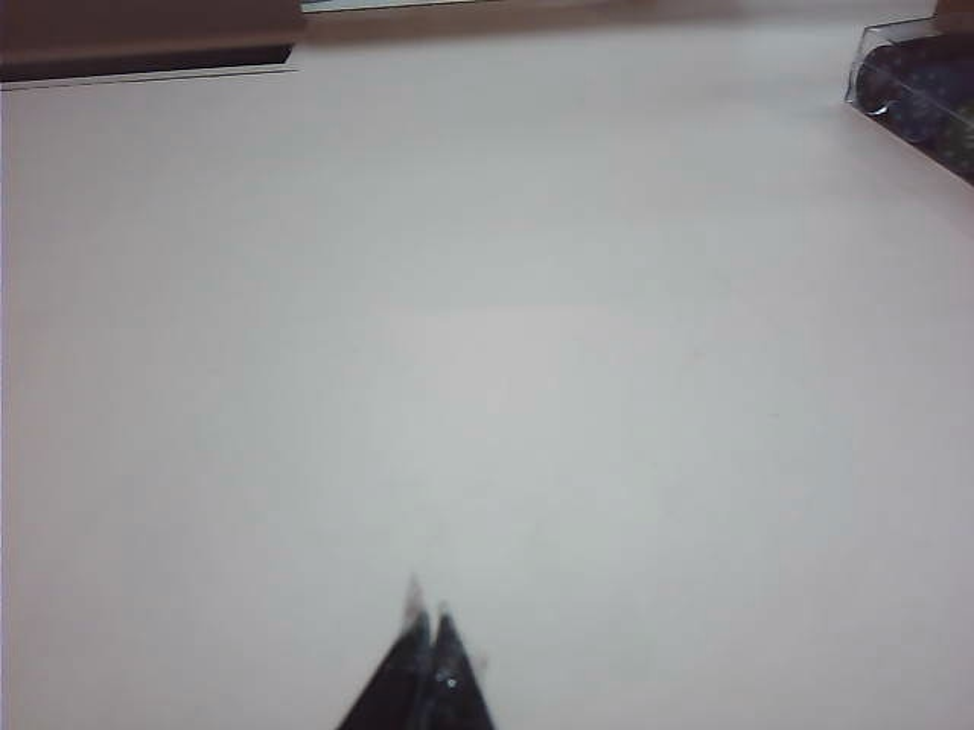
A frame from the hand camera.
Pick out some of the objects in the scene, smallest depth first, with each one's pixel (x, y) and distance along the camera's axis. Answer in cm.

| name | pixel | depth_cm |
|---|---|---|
| clear plastic container | [915, 78] | 40.8 |
| brown box | [38, 38] | 63.7 |

